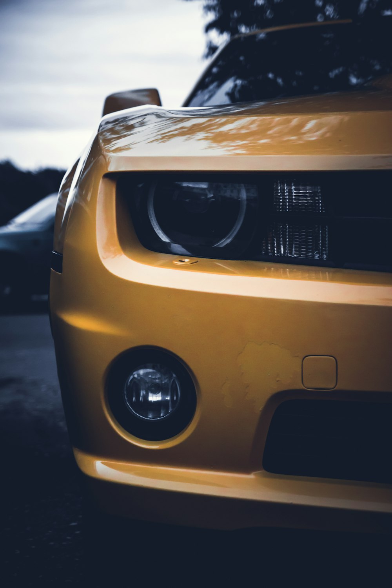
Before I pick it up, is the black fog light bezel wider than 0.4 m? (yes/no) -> no
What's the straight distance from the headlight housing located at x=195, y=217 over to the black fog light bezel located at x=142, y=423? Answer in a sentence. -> That's roughly 0.43 m.
